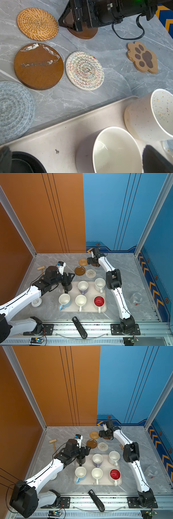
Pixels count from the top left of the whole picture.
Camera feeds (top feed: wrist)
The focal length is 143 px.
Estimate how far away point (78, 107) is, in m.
0.32
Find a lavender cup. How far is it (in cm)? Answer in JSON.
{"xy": [117, 159], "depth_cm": 26.5}
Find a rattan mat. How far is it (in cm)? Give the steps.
Pixel: (37, 23)
Endpoints: (16, 19), (58, 29)
Size in the image = sqrt((58 - 16)**2 + (29 - 19)**2) = 43 px
Physical size ~ 10.8 cm
Distance = focal length * physical size / size in the image = 143 * 10.8 / 43 = 35.9 cm
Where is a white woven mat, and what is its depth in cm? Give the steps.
Pixel: (84, 70)
Endpoints: (71, 53), (97, 88)
Size in the image = sqrt((97 - 71)**2 + (88 - 53)**2) = 44 px
Physical size ~ 10.7 cm
Distance = focal length * physical size / size in the image = 143 * 10.7 / 44 = 34.8 cm
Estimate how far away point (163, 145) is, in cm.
30.1
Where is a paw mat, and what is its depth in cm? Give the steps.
Pixel: (142, 57)
Endpoints: (128, 43), (157, 72)
Size in the image = sqrt((157 - 128)**2 + (72 - 43)**2) = 41 px
Physical size ~ 13.1 cm
Distance = focal length * physical size / size in the image = 143 * 13.1 / 41 = 45.7 cm
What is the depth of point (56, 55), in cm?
34.9
